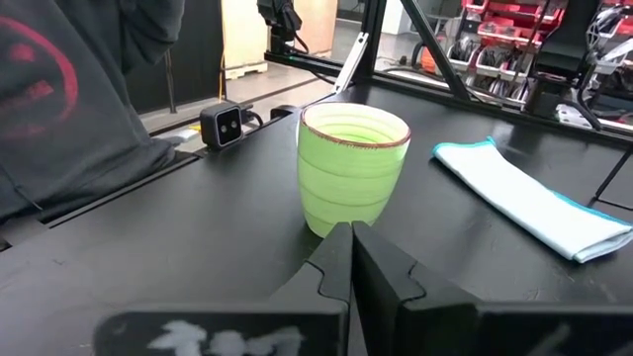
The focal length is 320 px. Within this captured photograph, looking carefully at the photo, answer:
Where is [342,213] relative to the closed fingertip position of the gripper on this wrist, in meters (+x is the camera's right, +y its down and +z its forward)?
(0.009, 0.009, 0.152)

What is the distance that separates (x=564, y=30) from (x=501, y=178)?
323 mm

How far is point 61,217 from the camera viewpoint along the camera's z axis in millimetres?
287

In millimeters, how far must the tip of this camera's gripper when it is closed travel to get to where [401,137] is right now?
164

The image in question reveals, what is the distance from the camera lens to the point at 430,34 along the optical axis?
2.099 feet

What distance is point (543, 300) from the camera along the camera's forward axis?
254 mm

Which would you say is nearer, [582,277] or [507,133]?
[582,277]

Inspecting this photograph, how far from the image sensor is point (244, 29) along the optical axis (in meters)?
3.053

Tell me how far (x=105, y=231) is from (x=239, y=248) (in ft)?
0.388

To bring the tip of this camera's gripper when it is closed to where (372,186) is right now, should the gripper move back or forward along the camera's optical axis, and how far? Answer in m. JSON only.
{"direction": "forward", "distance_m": 0.141}

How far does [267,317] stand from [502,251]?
0.323m

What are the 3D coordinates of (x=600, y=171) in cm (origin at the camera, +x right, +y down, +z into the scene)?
(41.0, -1.1, 46.0)

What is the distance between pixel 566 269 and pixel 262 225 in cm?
27.8

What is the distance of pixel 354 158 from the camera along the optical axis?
23.4 centimetres

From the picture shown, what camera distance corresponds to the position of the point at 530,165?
1.506 ft

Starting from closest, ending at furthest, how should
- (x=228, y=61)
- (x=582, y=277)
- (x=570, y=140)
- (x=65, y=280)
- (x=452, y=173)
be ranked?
1. (x=65, y=280)
2. (x=582, y=277)
3. (x=452, y=173)
4. (x=570, y=140)
5. (x=228, y=61)

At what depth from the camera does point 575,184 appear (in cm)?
42.2

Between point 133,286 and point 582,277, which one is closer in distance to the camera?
point 133,286

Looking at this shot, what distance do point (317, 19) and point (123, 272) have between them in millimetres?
3991

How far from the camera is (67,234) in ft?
0.878

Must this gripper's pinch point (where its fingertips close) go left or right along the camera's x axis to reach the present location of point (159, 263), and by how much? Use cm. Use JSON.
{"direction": "left", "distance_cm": 13.6}

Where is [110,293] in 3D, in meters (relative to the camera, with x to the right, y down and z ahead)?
(-0.148, 0.081, 0.225)

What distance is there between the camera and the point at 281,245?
0.919 ft

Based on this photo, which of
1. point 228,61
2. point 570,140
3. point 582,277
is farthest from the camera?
point 228,61

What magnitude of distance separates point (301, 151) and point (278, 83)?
131.80 inches

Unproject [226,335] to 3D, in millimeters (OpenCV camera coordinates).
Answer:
(-10, 17, 34)

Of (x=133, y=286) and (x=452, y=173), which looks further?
(x=452, y=173)
